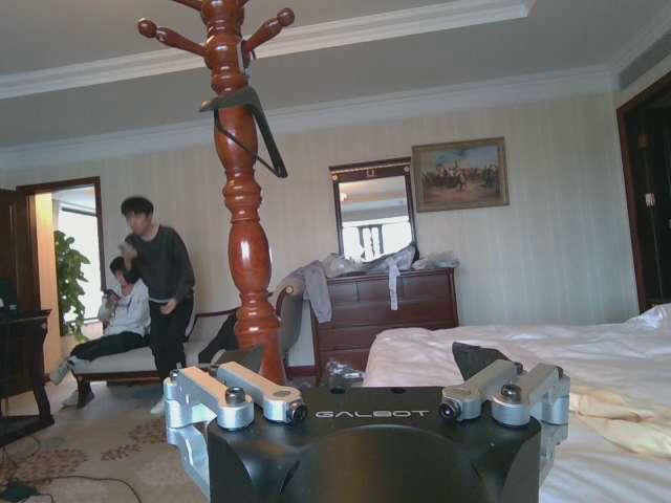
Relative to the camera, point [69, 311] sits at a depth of 17.0 feet.
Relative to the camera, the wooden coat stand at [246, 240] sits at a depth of 2.5 feet.
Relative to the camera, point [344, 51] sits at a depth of 9.8 feet.
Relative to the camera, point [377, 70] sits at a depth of 10.9 feet.
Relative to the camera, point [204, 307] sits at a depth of 13.1 feet.
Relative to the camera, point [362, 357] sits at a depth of 10.8 feet.
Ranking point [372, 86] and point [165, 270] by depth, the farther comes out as point [372, 86].
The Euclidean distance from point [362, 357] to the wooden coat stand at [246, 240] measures 8.8 feet.
